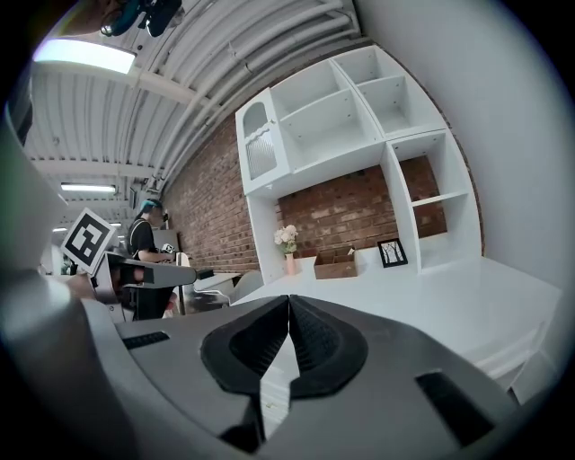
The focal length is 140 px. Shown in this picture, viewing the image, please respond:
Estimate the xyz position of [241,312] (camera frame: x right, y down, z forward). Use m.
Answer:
(-0.030, 0.052, 0.074)

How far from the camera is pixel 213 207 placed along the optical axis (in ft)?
4.69

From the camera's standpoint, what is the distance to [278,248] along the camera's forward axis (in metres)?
0.86

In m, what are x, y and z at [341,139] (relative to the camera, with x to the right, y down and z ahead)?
(0.309, -0.526, 0.682)

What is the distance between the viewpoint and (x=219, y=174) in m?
1.35

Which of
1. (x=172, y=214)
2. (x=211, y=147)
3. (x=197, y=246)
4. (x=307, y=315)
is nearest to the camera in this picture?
(x=307, y=315)

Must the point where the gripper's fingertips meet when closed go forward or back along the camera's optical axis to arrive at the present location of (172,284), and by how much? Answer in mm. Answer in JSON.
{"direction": "forward", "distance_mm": 35}

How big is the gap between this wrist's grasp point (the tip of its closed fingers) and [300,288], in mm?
512

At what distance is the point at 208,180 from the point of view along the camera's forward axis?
147.3 centimetres

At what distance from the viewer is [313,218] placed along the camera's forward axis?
2.886 ft

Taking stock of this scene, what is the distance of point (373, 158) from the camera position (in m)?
0.54

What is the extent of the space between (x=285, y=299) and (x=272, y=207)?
2.762 feet

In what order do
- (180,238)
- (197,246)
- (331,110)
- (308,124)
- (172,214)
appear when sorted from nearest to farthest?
1. (331,110)
2. (308,124)
3. (197,246)
4. (180,238)
5. (172,214)

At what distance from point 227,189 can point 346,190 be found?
1115mm

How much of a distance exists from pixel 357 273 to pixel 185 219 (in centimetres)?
240.6

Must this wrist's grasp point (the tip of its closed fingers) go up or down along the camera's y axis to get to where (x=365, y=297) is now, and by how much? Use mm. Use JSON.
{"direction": "down", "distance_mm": 162}

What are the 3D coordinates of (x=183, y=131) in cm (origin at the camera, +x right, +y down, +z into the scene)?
(-137.8, -128.0, 127.6)

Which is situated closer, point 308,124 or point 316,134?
point 308,124

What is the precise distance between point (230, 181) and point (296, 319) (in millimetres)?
1423

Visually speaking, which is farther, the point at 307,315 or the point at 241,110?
the point at 241,110

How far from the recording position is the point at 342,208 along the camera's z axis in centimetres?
78.5

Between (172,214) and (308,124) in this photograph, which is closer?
(308,124)

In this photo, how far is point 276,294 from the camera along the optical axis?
1.837 feet

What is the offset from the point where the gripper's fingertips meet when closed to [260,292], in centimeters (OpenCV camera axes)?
(-13.4, 25.3, 51.0)

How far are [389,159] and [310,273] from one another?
0.68 metres

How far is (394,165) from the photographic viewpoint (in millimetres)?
399

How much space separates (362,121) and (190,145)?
2155mm
